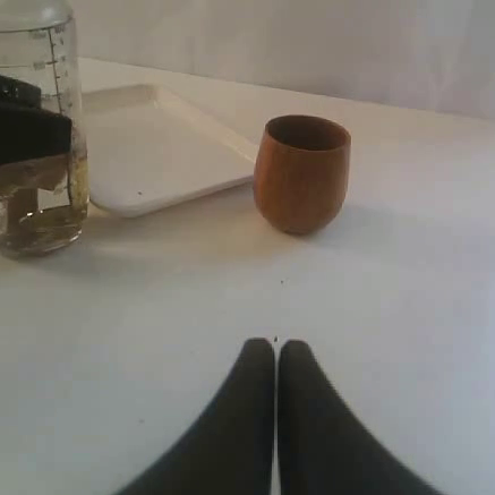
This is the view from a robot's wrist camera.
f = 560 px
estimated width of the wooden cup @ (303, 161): 7 centimetres.
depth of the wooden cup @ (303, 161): 40 centimetres.
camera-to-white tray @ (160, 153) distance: 53 centimetres.
